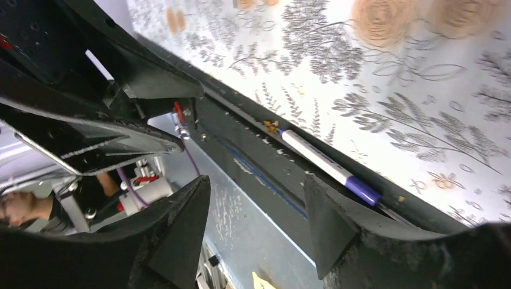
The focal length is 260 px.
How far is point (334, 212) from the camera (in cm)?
9.1
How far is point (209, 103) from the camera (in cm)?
40.7
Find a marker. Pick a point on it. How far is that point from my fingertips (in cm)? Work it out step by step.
Where the fingertips would meet: at (256, 179), depth ≈ 14.9 cm
Marker: at (300, 144), depth ≈ 27.1 cm
Forward = object depth − fingertip depth = 27.1 − 14.9 = 12.2 cm
Right of the fingertips ≈ 4.6 cm
Down from the fingertips ≈ -2.1 cm
Total distance = √(forward² + right² + down²) = √(12.2² + 4.6² + (-2.1)²) = 13.2 cm
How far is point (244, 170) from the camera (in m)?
0.373
